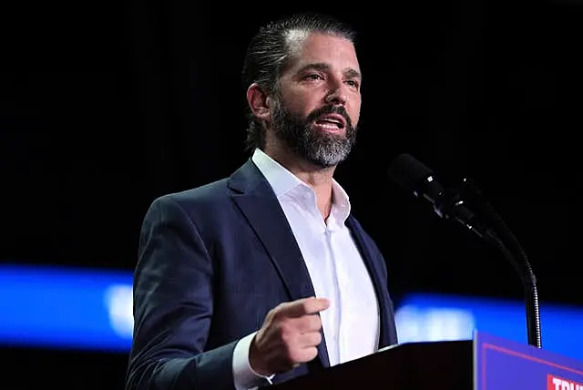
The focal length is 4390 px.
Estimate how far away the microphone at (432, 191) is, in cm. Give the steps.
Opposite edges: (392, 160), (488, 233)
Actual size across the view ≈ 16.0 cm
Size in pixels = √((488 - 392)² + (233 - 160)²) = 121 px
Depth = focal length × actual size / size in pixels = 4390 × 16.0 / 121 = 580.5 cm
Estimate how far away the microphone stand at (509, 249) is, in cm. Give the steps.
Opposite edges: (459, 183), (541, 345)
Actual size across the view ≈ 23.9 cm
Size in pixels = √((541 - 459)² + (345 - 183)²) = 182 px
Depth = focal length × actual size / size in pixels = 4390 × 23.9 / 182 = 576.5 cm
